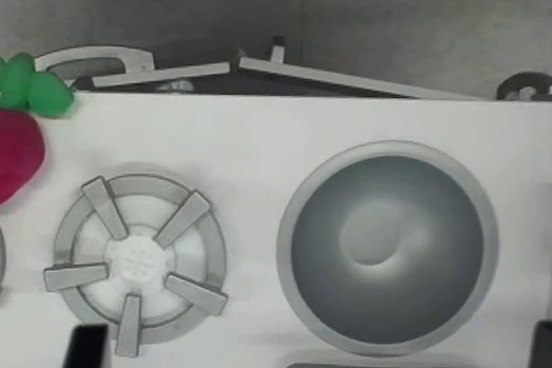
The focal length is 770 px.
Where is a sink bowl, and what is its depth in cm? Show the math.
Location: (389, 231)
Opposite edges: (278, 248), (497, 248)
Size in the image = 497 − 278 = 219 px
Actual size ≈ 16.0 cm
Distance from the camera = focal length × actual size / size in the image = 770 × 16.0 / 219 = 56.3 cm
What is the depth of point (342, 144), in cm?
56.6
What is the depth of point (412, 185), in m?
0.57
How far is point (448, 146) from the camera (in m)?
0.56
